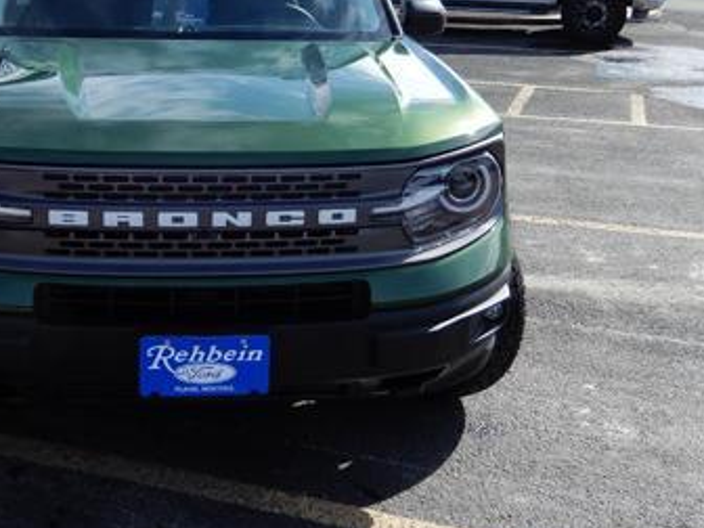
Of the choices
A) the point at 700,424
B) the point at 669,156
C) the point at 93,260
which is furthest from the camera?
the point at 669,156

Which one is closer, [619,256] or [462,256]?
[462,256]

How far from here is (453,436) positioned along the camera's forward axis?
135 inches

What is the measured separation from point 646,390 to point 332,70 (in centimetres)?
177

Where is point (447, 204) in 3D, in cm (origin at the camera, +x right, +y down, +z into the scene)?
(26, -17, 271)

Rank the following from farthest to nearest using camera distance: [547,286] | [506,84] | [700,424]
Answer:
[506,84], [547,286], [700,424]

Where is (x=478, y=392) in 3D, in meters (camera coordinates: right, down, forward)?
(0.45, 0.46, 3.60)

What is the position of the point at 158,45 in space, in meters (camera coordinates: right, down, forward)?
(-0.70, -0.79, 3.35)

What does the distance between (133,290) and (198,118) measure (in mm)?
513

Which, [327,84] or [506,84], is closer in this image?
[327,84]

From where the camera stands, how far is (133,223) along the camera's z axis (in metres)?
2.41

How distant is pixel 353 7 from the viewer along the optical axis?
389 centimetres

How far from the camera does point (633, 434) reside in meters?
3.54

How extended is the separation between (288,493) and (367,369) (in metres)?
0.67

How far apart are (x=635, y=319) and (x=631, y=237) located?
1.24 m

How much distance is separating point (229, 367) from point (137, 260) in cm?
36

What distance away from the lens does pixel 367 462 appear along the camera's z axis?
3.23 meters

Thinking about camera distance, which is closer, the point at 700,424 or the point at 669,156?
the point at 700,424

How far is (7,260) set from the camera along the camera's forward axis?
241cm

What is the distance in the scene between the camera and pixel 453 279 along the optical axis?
2674 mm

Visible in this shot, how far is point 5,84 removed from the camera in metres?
2.76

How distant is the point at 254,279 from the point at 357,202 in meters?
0.35

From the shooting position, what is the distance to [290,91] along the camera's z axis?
9.35 feet
